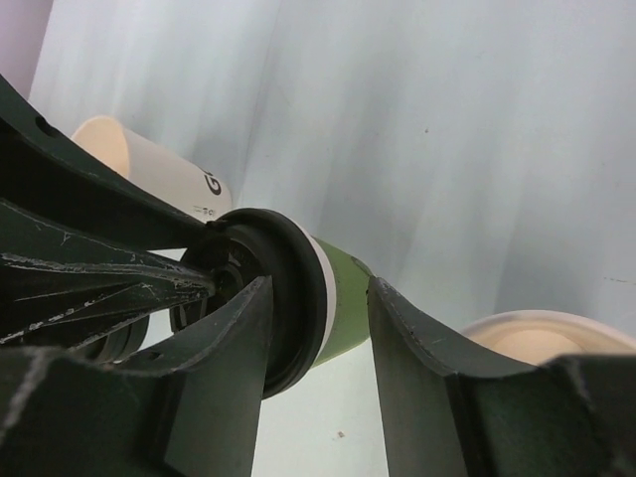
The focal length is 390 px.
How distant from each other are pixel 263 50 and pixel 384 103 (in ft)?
0.448

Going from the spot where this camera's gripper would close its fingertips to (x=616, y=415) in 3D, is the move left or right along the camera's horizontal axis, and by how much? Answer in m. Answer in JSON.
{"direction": "right", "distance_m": 0.025}

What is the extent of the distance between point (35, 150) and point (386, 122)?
213 mm

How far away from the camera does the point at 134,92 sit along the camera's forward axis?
43.0 cm

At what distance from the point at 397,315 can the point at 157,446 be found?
2.56 inches

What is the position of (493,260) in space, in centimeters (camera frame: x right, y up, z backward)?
(10.4, -1.2, -23.5)

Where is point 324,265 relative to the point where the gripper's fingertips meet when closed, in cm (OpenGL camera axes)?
(0.2, 0.6, -2.0)

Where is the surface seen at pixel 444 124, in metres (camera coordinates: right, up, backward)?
(0.082, 0.078, -0.259)

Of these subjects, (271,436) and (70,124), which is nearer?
(271,436)

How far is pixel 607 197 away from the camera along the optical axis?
0.211m

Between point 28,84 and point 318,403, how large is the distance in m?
0.648

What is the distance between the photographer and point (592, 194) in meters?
0.214

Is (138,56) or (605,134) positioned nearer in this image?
(605,134)

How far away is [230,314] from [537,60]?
0.801ft

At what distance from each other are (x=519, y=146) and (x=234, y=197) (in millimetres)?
224

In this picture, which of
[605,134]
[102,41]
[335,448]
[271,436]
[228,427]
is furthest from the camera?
[102,41]

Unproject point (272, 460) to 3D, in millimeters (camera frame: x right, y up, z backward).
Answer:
(-37, -165, -290)

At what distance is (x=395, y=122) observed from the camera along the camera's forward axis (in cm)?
27.7

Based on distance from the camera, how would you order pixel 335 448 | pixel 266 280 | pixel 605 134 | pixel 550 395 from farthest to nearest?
pixel 335 448, pixel 605 134, pixel 266 280, pixel 550 395

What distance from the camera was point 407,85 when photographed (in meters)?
0.276

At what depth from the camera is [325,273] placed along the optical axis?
0.167m

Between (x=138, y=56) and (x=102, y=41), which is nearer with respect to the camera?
(x=138, y=56)

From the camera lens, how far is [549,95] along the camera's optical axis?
23.1cm

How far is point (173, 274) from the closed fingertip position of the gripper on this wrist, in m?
0.059

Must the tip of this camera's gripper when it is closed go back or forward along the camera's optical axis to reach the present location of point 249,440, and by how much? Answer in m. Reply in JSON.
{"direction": "back", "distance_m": 0.040}

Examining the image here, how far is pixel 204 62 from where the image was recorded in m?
0.383

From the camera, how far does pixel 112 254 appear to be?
0.137 metres
